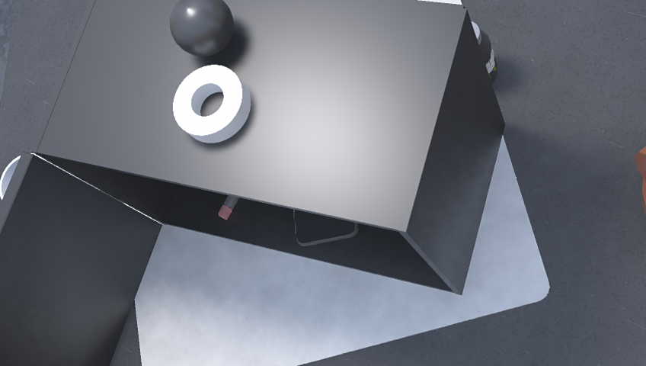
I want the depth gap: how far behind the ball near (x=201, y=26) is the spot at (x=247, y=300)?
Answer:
around 0.239m
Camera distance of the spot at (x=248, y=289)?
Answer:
around 0.961m
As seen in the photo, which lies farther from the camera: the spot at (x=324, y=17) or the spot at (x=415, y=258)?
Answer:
the spot at (x=415, y=258)
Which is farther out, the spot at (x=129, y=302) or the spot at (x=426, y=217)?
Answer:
the spot at (x=129, y=302)
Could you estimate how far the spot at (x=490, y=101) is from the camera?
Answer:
around 0.836m
